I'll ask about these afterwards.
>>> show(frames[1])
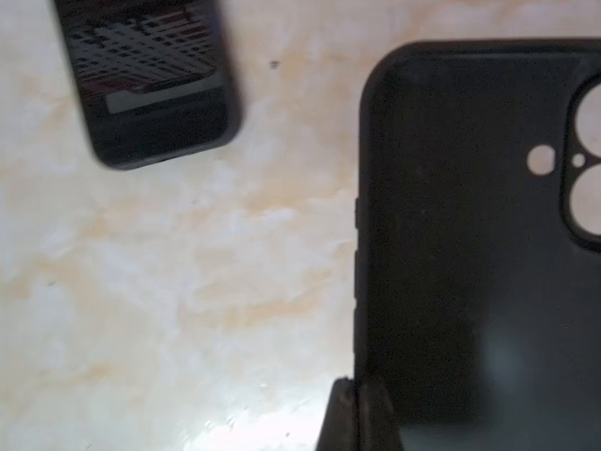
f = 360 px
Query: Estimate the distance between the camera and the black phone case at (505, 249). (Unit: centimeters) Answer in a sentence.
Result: The estimated depth of the black phone case at (505, 249) from the camera is 9.3cm.
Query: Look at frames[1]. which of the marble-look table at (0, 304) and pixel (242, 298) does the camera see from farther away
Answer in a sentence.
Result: Between pixel (242, 298) and the marble-look table at (0, 304), the one that lies farther from the camera is the marble-look table at (0, 304).
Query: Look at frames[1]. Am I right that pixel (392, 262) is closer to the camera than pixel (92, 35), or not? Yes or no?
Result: Yes
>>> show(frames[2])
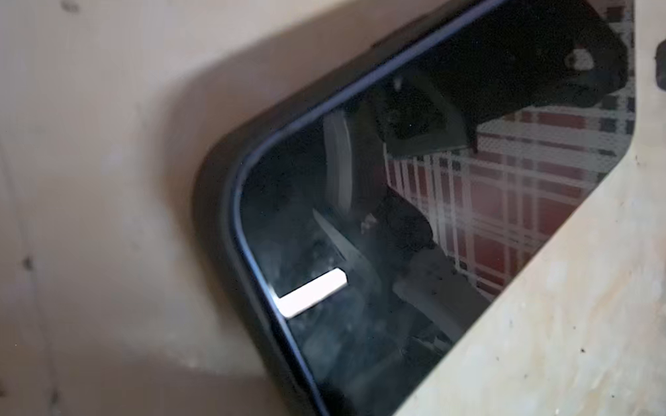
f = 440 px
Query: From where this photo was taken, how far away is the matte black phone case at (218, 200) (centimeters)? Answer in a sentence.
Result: Along the camera's viewing axis, the matte black phone case at (218, 200) is 7.2cm out.
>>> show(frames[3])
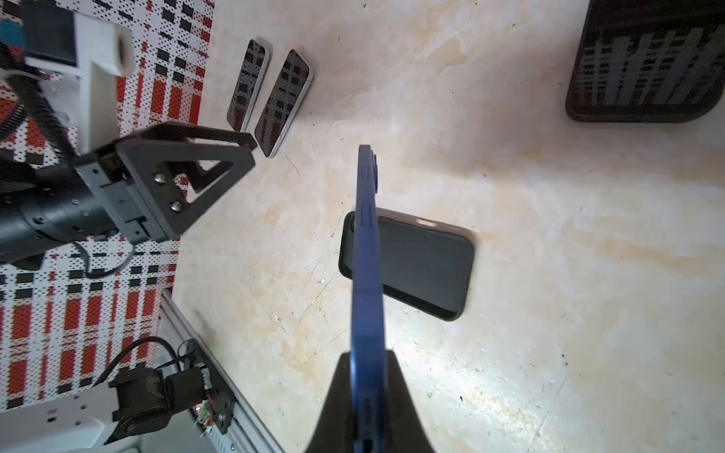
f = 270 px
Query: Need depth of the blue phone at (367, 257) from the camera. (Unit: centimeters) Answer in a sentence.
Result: From the lens, the blue phone at (367, 257) is about 8.2cm away.
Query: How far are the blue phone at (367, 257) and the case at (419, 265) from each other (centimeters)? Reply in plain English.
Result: Straight-line distance, the blue phone at (367, 257) to the case at (419, 265): 19.6cm.
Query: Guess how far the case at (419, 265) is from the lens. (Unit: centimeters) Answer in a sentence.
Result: In this image, the depth of the case at (419, 265) is roughly 26.8cm.
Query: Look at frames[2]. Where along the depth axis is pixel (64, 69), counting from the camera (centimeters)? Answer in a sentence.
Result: Looking through the camera, pixel (64, 69) is about 6.3cm away.
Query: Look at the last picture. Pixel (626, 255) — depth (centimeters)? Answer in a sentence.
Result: Pixel (626, 255) is at a depth of 17.6cm.
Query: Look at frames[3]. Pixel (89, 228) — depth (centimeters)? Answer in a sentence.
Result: Judging by eye, pixel (89, 228) is 21.2cm from the camera.
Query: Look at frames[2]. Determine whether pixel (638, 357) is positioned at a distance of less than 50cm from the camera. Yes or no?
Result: Yes
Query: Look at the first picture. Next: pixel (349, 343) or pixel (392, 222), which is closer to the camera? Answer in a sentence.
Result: From the camera's viewpoint, the closer of pixel (349, 343) and pixel (392, 222) is pixel (392, 222).
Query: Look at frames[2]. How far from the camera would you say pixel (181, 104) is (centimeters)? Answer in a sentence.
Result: Seen from the camera, pixel (181, 104) lies at a depth of 7.3cm.
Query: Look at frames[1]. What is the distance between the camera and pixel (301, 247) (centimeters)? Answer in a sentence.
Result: From where the picture was taken, pixel (301, 247) is about 17.9cm away.
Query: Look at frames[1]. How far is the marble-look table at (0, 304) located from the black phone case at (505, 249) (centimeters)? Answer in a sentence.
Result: Measured in 3D, the distance from the marble-look table at (0, 304) to the black phone case at (505, 249) is 24.8cm.
